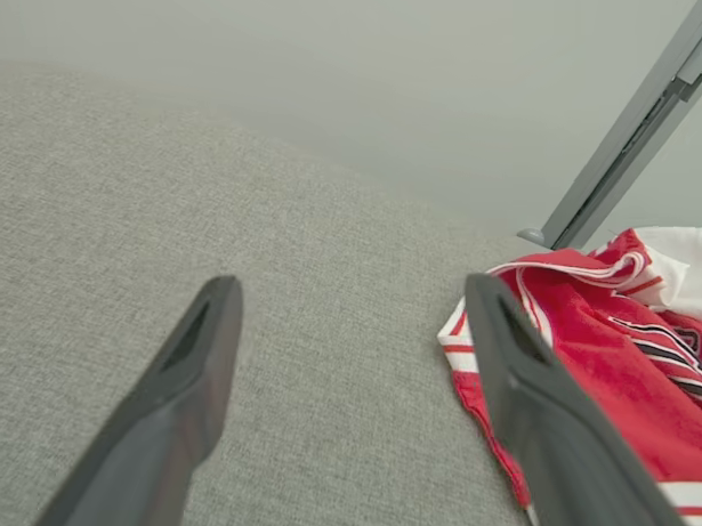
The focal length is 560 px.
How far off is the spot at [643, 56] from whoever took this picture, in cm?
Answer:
The depth is 62.4 centimeters.
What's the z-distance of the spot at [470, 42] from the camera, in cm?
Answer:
I'd say 64.5 centimeters.
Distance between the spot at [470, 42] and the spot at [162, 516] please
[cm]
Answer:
Looks like 66.5 centimeters.
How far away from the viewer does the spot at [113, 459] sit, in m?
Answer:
Close to 0.070 meters.
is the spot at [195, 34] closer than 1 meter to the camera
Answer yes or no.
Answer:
yes
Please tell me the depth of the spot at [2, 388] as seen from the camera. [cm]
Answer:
That's 18.4 centimeters.
